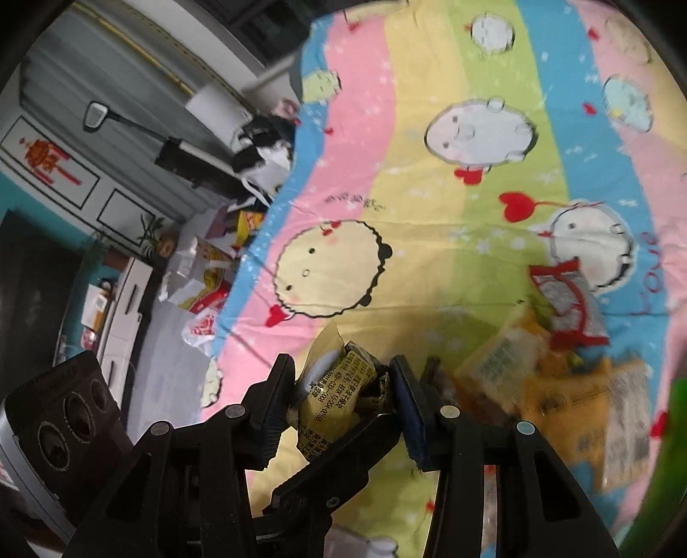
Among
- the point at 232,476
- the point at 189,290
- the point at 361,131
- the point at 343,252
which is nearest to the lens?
the point at 232,476

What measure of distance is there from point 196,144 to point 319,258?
1298mm

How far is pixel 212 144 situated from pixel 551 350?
58.43 inches

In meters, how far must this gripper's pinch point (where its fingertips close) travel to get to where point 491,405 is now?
0.12

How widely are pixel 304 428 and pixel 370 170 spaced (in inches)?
13.40

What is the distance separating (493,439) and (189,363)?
56.09 inches

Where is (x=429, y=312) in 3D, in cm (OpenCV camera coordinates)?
(7.9, 1.7, 22.9)

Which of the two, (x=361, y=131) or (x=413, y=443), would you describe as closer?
(x=413, y=443)

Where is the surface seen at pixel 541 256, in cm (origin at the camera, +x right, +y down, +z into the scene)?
(18.0, -3.3, 18.7)

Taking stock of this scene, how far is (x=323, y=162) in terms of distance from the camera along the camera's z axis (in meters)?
0.40

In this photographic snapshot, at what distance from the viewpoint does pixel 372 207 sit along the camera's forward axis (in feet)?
1.02

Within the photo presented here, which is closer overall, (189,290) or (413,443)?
(413,443)

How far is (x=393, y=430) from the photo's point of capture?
87mm

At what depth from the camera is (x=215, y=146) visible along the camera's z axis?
109.5 cm

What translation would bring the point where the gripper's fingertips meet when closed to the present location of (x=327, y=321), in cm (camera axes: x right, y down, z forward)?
(-1.5, -0.8, 14.8)

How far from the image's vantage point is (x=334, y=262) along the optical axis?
0.993ft

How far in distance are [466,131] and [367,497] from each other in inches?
17.29

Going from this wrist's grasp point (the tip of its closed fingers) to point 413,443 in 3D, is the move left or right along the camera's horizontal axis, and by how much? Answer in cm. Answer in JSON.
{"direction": "right", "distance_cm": 2.3}

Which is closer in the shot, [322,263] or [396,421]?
[396,421]

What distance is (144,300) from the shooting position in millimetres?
1595

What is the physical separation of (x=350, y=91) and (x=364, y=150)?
0.452ft

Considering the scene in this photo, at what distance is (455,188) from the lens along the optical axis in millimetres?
263

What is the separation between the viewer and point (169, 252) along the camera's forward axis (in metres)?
1.80

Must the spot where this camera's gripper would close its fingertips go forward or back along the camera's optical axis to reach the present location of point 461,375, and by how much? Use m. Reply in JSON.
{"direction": "forward", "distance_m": 0.052}

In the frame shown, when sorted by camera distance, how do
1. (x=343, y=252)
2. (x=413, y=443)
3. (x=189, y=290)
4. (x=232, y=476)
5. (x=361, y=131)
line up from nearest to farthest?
(x=232, y=476) → (x=413, y=443) → (x=343, y=252) → (x=361, y=131) → (x=189, y=290)

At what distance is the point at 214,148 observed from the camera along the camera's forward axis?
1.10 m

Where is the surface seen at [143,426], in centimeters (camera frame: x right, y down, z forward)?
(-131.9, 88.7, 122.8)
